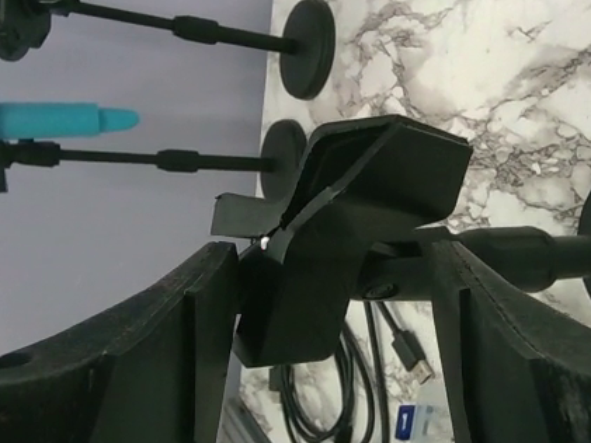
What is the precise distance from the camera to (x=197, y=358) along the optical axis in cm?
10.9

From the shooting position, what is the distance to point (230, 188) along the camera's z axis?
785mm

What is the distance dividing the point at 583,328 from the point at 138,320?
0.235 ft

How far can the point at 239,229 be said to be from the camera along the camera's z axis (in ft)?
0.505

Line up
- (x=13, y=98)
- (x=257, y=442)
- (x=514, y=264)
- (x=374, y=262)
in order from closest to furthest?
(x=374, y=262) < (x=514, y=264) < (x=13, y=98) < (x=257, y=442)

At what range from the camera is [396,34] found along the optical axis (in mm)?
458

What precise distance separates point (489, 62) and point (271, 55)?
390mm

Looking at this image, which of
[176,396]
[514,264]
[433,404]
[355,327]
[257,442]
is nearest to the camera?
[176,396]

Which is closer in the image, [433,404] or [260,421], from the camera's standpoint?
[433,404]

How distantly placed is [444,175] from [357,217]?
0.084 feet

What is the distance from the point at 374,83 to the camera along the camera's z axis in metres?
0.491

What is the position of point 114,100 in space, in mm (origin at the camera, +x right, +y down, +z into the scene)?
(-223, -152, 703)

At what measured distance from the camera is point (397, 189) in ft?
0.451

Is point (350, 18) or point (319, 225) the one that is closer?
point (319, 225)

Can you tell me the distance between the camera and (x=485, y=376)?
3.62 inches

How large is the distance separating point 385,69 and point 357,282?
13.89 inches

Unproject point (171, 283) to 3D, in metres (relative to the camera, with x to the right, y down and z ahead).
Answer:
(-0.024, 0.012, 0.113)

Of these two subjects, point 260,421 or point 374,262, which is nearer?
point 374,262

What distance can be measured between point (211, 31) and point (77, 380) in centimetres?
52.1

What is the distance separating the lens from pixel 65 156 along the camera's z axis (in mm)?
556

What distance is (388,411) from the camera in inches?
18.78

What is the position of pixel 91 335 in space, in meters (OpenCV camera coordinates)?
(-0.031, 0.017, 0.089)
